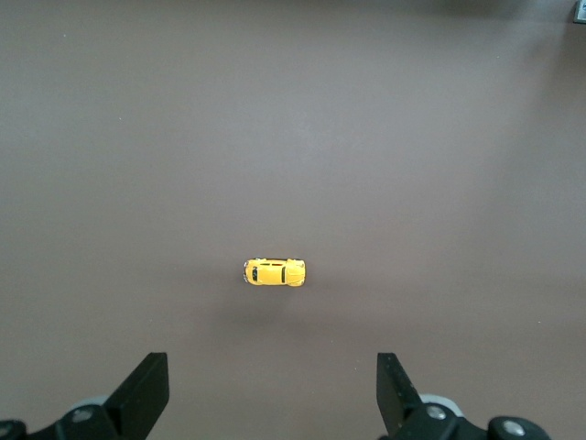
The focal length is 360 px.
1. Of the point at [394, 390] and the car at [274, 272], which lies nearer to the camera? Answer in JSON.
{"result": "point at [394, 390]"}
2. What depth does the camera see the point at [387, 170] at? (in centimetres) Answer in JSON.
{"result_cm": 63.0}
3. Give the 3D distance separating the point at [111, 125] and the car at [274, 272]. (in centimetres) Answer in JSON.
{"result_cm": 39.3}
